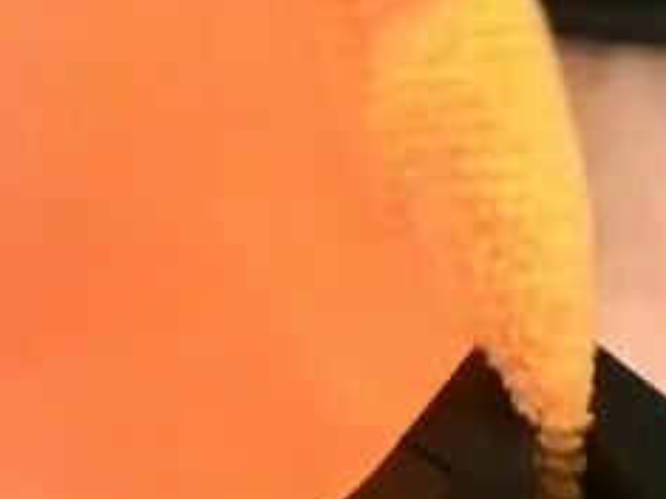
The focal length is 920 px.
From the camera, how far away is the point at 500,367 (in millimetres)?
87

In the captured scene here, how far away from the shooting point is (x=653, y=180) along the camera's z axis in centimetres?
44.7

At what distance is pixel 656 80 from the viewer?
51.7 centimetres

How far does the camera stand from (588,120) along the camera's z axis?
0.484 metres

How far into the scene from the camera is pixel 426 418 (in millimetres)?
79

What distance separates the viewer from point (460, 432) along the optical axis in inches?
2.98

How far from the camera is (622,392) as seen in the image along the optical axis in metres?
0.082

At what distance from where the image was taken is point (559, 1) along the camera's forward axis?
0.547m

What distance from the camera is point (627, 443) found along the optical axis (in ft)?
0.236
